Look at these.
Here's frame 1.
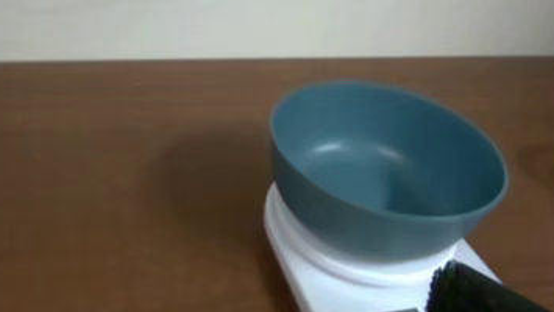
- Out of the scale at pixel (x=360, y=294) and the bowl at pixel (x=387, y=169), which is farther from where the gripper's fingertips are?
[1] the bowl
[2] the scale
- 1
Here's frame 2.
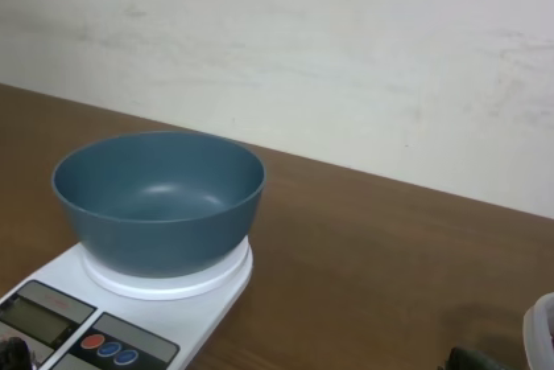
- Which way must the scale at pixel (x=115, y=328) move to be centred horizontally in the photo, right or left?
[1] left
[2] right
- 2
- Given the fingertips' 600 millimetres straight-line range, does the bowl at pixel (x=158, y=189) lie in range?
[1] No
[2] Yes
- 2
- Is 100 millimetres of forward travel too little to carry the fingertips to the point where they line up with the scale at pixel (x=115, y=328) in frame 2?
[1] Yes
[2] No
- 1
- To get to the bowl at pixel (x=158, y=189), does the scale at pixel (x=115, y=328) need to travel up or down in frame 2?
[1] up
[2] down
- 1
